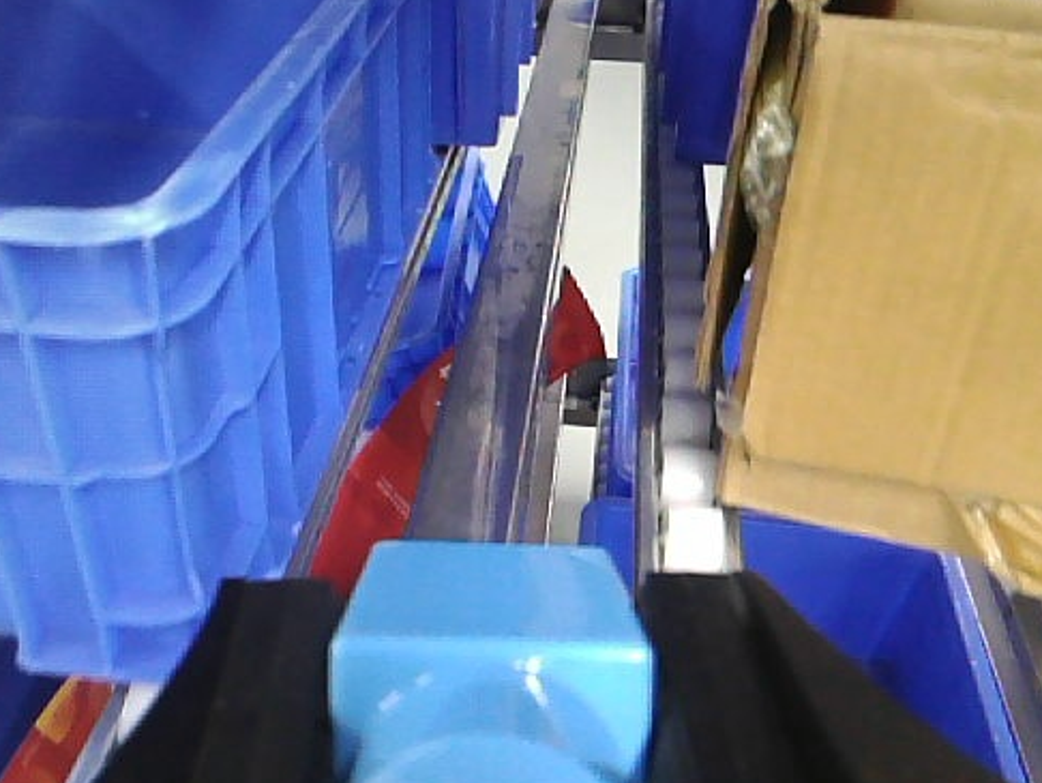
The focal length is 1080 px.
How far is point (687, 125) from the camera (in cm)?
66.2
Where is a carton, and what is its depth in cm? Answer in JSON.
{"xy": [955, 228], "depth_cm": 30.9}
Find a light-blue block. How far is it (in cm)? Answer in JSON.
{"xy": [485, 638], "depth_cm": 9.4}
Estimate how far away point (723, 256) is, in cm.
35.3
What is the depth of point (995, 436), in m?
0.340
